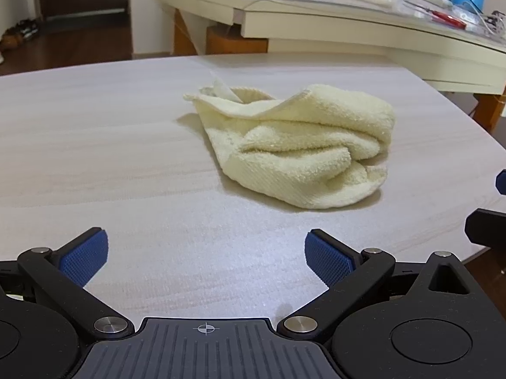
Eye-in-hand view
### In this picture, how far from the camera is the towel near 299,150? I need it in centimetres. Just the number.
23.7

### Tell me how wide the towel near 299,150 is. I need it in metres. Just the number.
0.076

